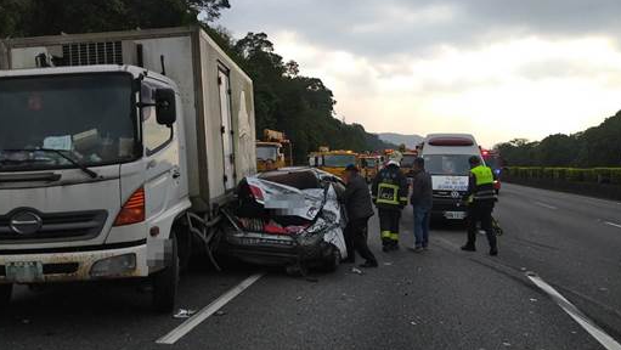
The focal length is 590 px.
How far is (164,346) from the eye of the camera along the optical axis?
495 centimetres

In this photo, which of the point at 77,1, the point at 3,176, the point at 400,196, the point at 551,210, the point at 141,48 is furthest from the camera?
the point at 77,1

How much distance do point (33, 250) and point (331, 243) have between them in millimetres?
4434

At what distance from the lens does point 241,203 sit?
340 inches

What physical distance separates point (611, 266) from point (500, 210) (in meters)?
11.1

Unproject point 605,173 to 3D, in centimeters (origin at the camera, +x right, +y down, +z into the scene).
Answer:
(1576, -11, 3222)

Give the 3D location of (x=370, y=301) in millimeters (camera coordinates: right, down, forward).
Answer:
(676, 1447, 6805)

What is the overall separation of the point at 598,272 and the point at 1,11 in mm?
19674

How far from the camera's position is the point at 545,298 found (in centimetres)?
712

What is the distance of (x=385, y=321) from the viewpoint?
5.95 m

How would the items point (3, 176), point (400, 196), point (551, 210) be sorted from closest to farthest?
point (3, 176) < point (400, 196) < point (551, 210)

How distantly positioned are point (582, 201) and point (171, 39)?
2501cm

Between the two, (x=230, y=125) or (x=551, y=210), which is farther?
(x=551, y=210)

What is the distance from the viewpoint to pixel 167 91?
18.1 feet

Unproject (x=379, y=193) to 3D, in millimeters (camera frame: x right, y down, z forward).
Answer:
(1243, 337, 10704)

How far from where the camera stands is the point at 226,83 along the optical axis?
8.75 metres

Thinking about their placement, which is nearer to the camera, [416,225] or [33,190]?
[33,190]

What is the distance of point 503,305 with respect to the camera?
264 inches

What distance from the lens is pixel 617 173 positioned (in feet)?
99.0

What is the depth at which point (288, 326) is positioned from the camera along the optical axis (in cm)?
568

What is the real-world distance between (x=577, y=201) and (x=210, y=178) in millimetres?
24122

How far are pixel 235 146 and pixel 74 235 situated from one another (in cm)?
428

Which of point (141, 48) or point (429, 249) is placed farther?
point (429, 249)
